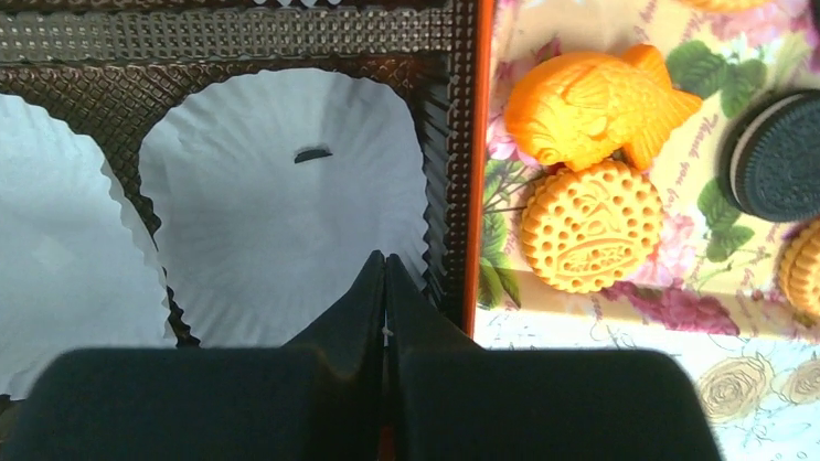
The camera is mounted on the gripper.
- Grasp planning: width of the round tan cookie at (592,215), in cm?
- 4.8 cm
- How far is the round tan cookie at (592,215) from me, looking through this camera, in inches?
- 6.1 in
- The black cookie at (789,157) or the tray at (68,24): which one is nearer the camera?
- the tray
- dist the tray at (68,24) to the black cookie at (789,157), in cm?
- 20.9 cm
